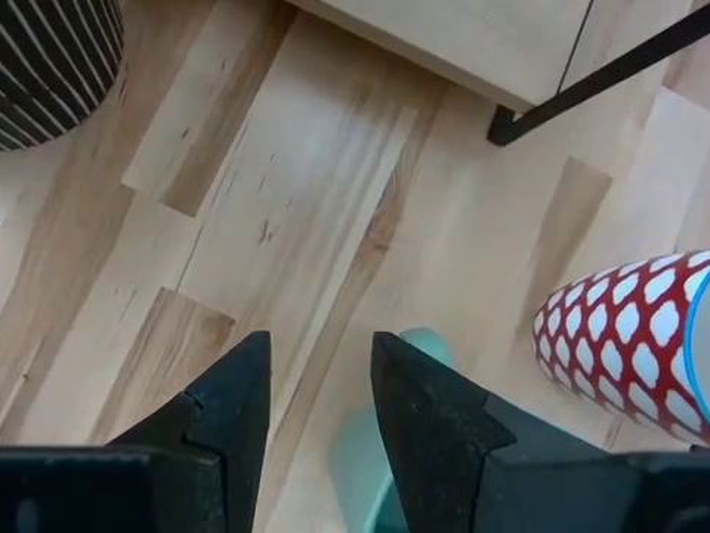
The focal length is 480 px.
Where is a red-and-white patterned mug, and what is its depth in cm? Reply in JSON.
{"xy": [644, 345], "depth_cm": 18.5}
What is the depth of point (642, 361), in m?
0.19
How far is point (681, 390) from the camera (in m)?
0.17
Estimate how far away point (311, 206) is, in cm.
26.7
